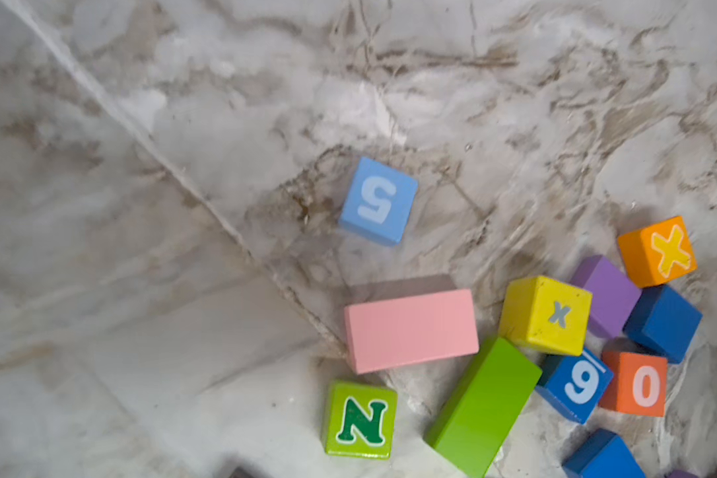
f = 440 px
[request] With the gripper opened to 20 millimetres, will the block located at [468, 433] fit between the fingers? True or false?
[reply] false
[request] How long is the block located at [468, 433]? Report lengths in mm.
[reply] 59 millimetres
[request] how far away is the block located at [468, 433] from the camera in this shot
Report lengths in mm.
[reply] 210 millimetres
